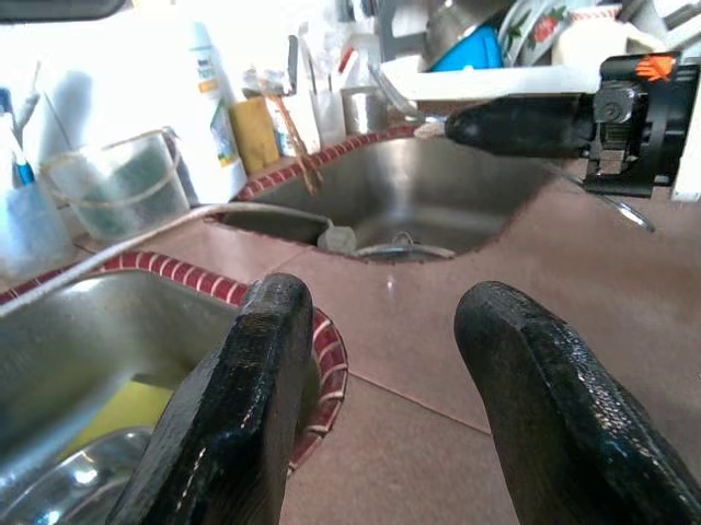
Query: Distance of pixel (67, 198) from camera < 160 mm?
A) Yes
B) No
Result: B
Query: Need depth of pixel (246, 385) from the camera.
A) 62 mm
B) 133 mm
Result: A
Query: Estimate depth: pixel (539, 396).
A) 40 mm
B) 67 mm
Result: B
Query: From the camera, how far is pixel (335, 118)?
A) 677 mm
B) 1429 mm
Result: A
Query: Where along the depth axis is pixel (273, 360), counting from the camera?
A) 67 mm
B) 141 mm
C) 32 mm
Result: A
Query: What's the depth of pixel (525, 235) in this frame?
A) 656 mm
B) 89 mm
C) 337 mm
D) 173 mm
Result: C
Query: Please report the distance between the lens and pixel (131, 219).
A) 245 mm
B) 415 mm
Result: B
